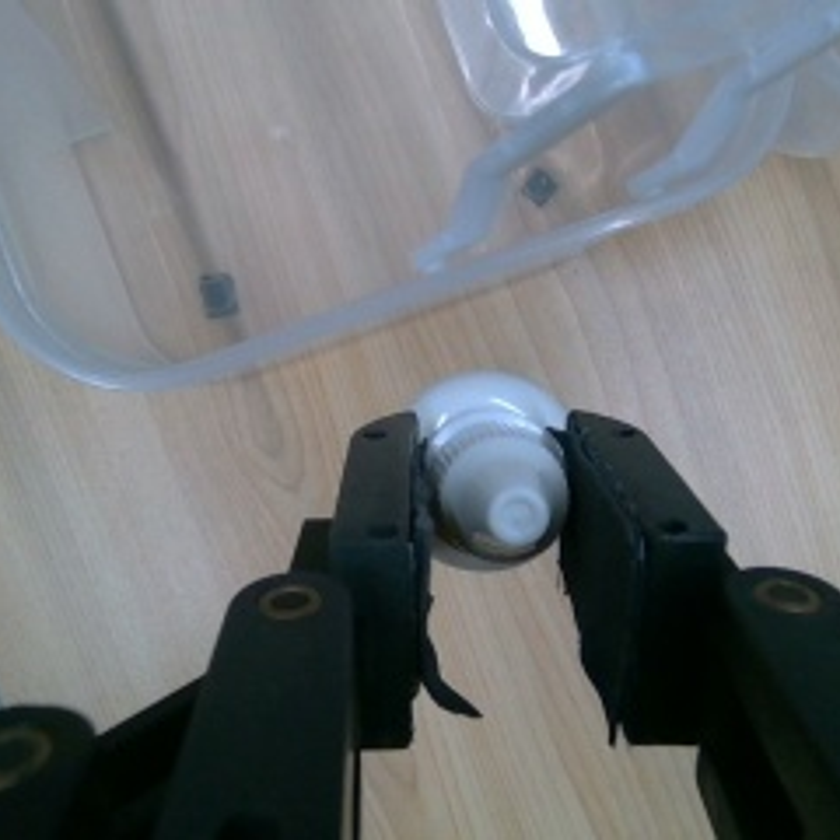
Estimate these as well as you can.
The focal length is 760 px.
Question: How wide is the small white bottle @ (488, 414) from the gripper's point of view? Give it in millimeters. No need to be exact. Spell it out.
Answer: seventeen millimetres

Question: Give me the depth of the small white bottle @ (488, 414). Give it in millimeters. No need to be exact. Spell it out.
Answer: one hundred ten millimetres

